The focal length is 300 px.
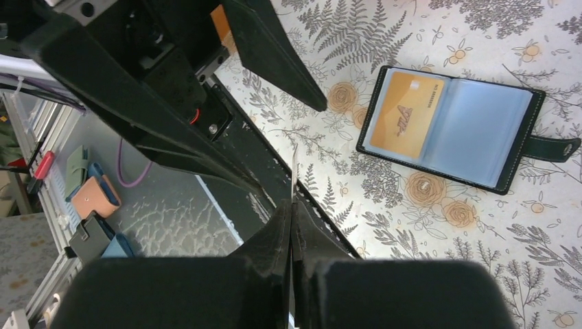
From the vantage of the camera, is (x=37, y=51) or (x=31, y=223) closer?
(x=37, y=51)

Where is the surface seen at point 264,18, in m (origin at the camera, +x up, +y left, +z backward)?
(0.086, 0.017, -0.170)

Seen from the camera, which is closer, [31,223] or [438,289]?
[438,289]

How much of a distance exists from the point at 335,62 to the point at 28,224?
235.5cm

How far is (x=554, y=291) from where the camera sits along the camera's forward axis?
265mm

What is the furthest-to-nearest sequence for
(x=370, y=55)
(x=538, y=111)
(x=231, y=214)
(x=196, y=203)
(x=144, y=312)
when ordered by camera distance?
(x=196, y=203)
(x=231, y=214)
(x=370, y=55)
(x=538, y=111)
(x=144, y=312)

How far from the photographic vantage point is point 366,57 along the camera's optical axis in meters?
0.360

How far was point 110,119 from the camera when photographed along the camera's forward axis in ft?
0.498

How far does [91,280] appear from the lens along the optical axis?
0.106ft

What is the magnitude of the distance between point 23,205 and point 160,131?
2.703 m

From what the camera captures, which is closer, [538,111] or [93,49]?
[93,49]

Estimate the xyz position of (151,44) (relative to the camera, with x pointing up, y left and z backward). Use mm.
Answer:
(70, 81, -167)

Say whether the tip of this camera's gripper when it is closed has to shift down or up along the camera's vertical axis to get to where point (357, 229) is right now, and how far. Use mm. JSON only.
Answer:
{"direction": "down", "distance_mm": 56}

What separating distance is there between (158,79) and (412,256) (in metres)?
0.298

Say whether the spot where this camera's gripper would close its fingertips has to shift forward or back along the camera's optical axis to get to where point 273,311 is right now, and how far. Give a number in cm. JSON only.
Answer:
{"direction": "back", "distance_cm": 9.3}

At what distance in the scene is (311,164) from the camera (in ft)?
1.276

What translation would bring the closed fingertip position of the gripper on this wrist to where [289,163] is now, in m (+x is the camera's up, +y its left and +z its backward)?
(0.024, 0.004, -0.255)

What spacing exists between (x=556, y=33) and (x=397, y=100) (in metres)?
0.150

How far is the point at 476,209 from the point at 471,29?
0.186 metres

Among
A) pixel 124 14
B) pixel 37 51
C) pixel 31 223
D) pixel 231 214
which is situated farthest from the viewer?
pixel 31 223

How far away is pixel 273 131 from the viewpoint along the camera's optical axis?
420 mm

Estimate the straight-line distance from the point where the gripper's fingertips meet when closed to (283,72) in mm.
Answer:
91

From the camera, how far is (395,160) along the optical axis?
32.5 centimetres

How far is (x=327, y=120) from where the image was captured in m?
0.381

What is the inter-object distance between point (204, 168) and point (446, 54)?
0.929ft

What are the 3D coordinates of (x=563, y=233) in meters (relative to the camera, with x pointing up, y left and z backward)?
(-0.059, -0.243, -0.264)

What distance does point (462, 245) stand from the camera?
0.301m
